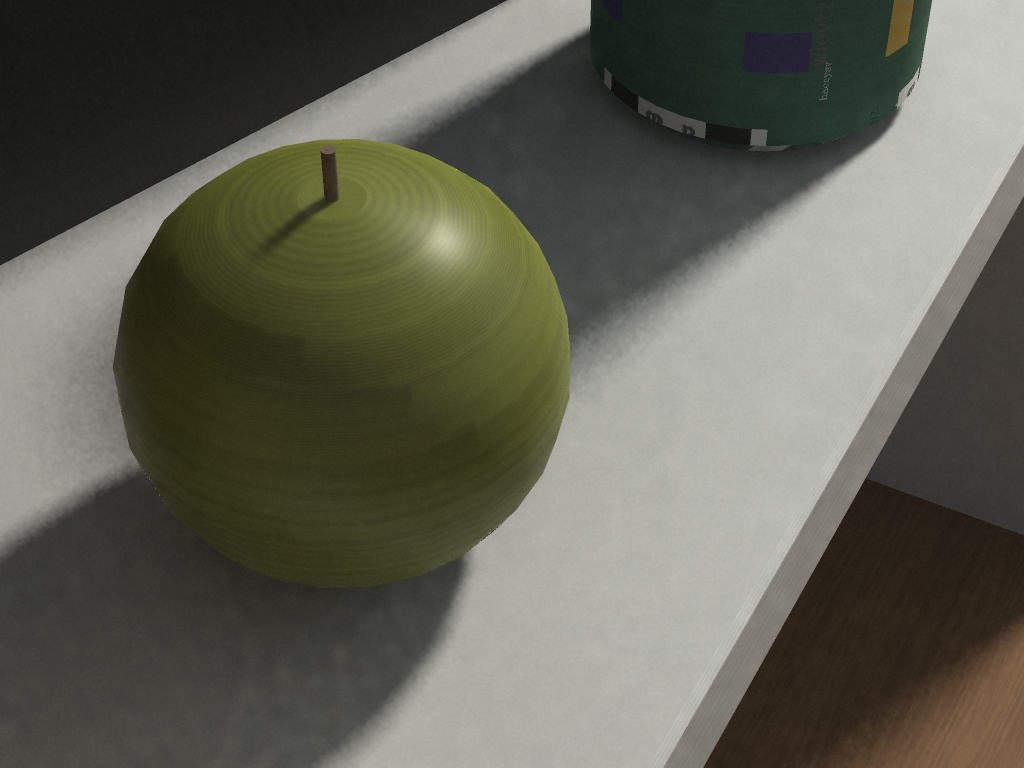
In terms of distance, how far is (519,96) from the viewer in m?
0.493

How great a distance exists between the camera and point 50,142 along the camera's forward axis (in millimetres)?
438

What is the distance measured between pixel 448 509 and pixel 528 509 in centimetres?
5.3

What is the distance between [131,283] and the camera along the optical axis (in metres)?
0.355

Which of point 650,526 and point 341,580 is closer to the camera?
point 341,580

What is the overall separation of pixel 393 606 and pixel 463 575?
15 mm

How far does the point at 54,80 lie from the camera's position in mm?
430

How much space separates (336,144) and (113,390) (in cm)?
8.9

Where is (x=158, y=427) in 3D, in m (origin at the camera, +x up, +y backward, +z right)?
(-0.007, -0.341, -0.060)

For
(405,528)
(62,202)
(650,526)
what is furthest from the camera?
(62,202)

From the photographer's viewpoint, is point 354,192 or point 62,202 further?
point 62,202

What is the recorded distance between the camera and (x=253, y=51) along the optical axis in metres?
0.468

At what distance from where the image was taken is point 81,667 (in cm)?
36.4

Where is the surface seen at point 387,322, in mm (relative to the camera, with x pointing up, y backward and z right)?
(10, -328, -20)

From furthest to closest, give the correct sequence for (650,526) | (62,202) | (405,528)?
(62,202)
(650,526)
(405,528)

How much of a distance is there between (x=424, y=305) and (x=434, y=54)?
18.9 cm

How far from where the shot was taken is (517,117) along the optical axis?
0.486 m

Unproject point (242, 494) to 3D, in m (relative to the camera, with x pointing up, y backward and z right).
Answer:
(-0.018, -0.335, -0.045)

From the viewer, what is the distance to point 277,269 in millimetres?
331

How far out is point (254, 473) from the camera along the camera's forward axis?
13.09 inches

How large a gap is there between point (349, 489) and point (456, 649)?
50 millimetres

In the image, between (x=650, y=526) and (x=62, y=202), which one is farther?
(x=62, y=202)

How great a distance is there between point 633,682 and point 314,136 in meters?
0.179
